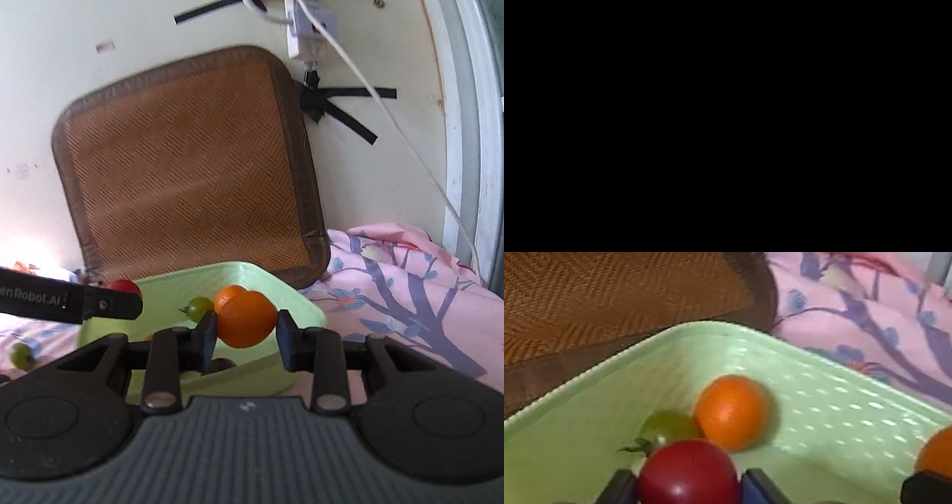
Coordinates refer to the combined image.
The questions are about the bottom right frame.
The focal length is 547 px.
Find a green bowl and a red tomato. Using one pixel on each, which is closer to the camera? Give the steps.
Green bowl: pixel (867, 398), depth ≈ 25.1 cm
Red tomato: pixel (688, 486), depth ≈ 13.2 cm
Depths: 13.2 < 25.1
Closer to the camera: red tomato
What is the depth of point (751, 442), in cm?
26.1
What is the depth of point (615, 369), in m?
0.24
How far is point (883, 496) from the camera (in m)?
0.25
